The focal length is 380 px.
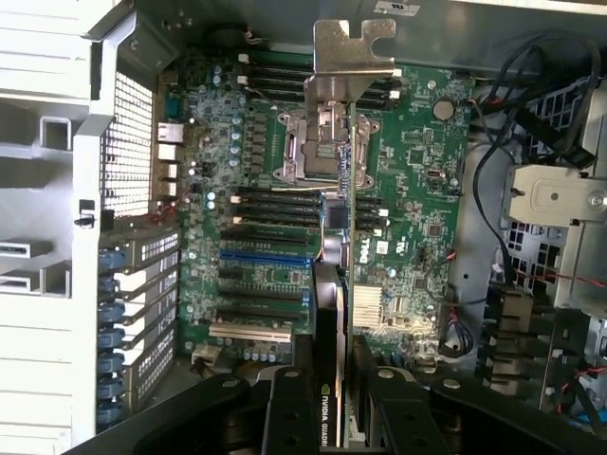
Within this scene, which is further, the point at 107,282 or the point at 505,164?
the point at 505,164

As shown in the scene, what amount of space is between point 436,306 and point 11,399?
0.50 m

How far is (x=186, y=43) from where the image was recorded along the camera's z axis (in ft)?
1.16

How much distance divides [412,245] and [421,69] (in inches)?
6.92

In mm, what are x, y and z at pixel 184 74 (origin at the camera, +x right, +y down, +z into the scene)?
(-118, -155, 368)

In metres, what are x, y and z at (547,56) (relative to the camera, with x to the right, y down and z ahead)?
(0.208, -0.150, 0.317)

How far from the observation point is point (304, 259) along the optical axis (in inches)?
15.35

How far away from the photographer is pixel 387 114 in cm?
37.4

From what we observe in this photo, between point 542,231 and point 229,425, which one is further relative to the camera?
point 542,231

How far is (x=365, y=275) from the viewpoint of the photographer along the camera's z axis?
39.5 centimetres

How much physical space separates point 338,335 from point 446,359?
31.8cm

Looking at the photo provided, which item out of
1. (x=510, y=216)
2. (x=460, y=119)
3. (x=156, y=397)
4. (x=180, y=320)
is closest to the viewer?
(x=510, y=216)

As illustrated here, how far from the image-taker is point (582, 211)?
305 millimetres

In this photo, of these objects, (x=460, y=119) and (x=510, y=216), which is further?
(x=460, y=119)

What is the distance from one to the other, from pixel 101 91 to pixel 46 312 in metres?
0.30

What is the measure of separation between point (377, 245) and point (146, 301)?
0.23m

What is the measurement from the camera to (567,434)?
0.270 ft

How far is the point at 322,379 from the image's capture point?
142 mm

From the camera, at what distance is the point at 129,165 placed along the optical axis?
0.30 metres

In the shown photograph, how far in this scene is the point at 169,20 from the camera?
285 mm

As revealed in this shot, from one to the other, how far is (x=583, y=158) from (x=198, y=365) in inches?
14.80

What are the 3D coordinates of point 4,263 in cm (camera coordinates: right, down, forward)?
(-32.7, 3.4, 40.4)

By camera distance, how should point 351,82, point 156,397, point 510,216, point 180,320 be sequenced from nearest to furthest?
point 351,82, point 510,216, point 156,397, point 180,320
